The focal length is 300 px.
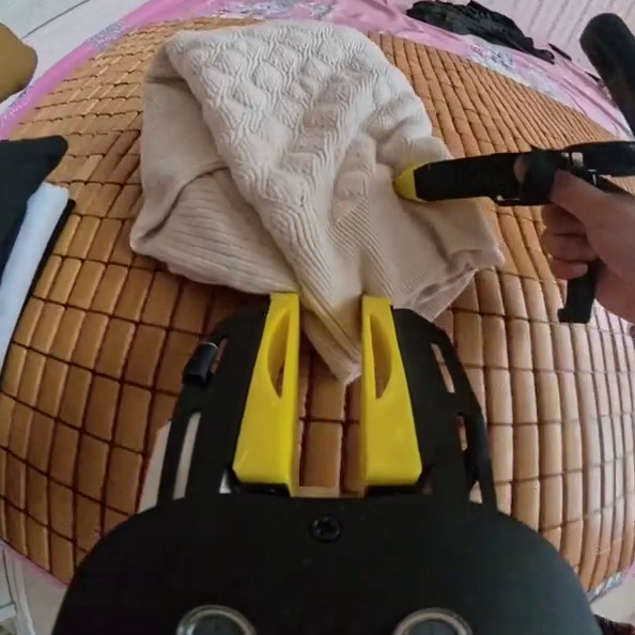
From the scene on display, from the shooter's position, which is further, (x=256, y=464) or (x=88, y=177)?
(x=88, y=177)

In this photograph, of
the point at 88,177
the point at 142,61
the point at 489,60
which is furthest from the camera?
the point at 489,60

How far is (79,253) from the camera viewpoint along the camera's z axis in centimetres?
20.2

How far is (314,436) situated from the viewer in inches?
6.75

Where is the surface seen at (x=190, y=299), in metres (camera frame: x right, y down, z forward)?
(-0.087, -0.011, 0.196)

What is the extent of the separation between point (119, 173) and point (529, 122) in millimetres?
614

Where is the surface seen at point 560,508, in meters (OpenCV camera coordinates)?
(0.177, 0.149, 0.154)

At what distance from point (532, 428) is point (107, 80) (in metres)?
0.665

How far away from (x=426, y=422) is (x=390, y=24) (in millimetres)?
851

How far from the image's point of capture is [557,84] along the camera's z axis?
533 mm

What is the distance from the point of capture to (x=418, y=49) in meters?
0.431

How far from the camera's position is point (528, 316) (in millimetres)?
213

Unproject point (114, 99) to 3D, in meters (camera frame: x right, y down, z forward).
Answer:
(-0.279, -0.281, 0.283)

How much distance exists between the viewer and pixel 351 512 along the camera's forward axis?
51 mm

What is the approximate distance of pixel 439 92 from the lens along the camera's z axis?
0.354 m

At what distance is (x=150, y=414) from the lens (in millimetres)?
167

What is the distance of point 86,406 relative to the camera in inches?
6.41

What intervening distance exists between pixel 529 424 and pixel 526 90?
0.717m

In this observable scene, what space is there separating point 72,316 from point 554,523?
0.387 metres

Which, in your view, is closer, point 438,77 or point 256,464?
point 256,464

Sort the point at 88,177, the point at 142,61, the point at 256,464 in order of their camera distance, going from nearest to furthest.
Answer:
the point at 256,464 → the point at 88,177 → the point at 142,61

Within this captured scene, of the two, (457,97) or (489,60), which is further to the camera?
(489,60)

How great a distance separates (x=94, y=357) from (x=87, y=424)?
0.046 metres
